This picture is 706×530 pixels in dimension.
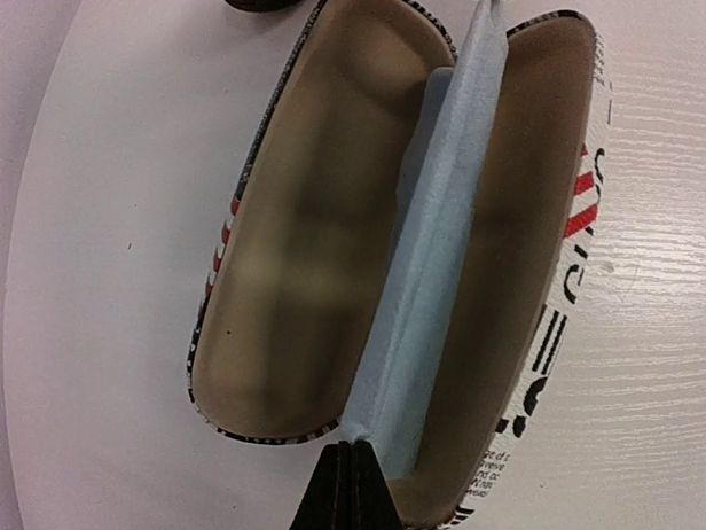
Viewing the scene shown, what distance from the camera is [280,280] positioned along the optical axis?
0.120 meters

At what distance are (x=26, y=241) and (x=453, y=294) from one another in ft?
1.081

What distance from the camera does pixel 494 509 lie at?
118mm

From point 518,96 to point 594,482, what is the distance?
0.134 metres

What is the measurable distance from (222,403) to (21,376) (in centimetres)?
27.1

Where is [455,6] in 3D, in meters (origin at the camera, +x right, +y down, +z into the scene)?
(0.046, -0.115, 0.144)

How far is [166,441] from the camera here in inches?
6.69

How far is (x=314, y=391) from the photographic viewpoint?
13.0 centimetres

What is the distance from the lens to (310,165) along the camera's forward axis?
0.386 ft

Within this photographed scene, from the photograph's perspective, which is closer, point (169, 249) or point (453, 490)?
point (453, 490)

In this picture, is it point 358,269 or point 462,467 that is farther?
point 358,269

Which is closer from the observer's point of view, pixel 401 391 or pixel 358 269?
pixel 401 391

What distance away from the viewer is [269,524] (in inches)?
5.77

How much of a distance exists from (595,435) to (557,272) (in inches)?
3.07

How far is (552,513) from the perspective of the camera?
0.110 m

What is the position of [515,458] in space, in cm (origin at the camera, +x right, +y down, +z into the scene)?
(5.7, 6.8, 11.8)

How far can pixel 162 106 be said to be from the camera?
0.197 m

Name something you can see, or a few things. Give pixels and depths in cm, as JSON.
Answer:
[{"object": "cloth", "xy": [438, 255], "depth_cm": 9.5}]
